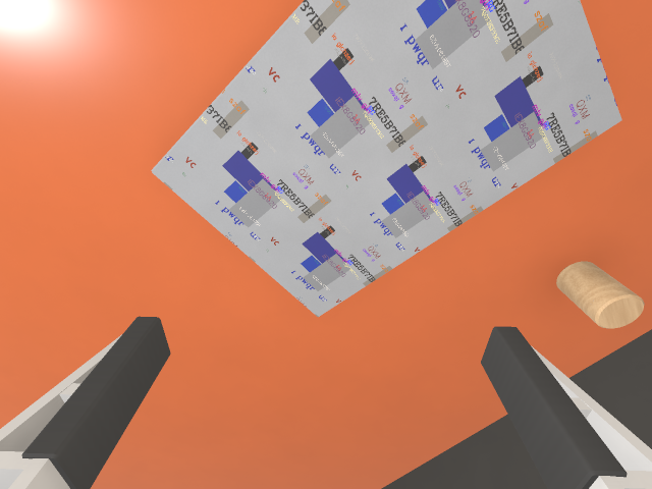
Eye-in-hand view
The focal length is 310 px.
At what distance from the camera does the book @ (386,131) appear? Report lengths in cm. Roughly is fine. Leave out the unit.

16

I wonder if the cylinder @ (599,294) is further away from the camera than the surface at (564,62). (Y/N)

Y

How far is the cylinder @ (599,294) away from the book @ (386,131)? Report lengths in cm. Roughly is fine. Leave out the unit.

17

